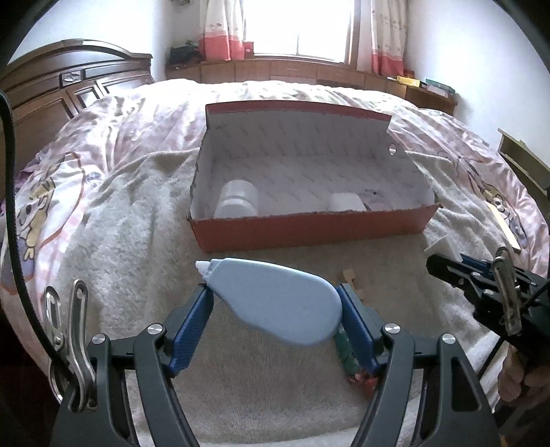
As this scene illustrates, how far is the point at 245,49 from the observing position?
1868 millimetres

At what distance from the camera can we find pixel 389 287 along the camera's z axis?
7.34 inches

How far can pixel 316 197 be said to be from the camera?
0.835ft

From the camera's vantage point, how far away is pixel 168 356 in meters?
0.061

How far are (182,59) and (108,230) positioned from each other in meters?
2.445

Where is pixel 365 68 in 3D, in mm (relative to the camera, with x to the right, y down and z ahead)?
(1222, -2199, 2037)

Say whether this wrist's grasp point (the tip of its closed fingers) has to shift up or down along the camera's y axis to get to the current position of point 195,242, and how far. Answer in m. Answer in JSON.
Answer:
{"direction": "up", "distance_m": 0.023}

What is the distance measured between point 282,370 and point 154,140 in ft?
1.456

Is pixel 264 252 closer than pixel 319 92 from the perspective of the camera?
Yes

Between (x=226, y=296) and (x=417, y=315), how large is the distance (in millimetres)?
187

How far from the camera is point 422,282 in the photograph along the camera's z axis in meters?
0.189

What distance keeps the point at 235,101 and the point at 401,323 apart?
31.3cm

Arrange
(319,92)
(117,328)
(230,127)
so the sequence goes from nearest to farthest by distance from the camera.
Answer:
(117,328)
(230,127)
(319,92)

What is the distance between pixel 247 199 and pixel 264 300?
0.111 m

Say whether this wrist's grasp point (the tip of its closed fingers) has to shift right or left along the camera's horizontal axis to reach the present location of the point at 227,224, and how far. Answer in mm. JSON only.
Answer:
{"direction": "left", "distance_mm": 39}

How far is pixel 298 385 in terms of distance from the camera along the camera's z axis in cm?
13.1

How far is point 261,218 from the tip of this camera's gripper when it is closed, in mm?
60

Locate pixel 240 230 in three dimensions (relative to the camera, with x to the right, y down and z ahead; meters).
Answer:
(-0.030, -0.001, 0.179)

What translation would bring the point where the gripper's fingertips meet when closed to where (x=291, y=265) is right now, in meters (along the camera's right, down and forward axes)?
(0.015, -0.002, 0.067)

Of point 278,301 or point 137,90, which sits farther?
point 137,90

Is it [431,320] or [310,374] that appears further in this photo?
[431,320]

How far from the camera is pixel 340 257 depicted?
8.11 inches

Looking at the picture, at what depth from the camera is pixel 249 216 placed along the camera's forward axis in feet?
0.587

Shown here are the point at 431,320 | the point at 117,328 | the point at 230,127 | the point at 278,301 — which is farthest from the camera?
the point at 230,127

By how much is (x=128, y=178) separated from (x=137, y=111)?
1.337 ft

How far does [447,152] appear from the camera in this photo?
0.373m

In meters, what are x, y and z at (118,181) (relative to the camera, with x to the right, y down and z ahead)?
(-0.252, -0.079, 0.267)
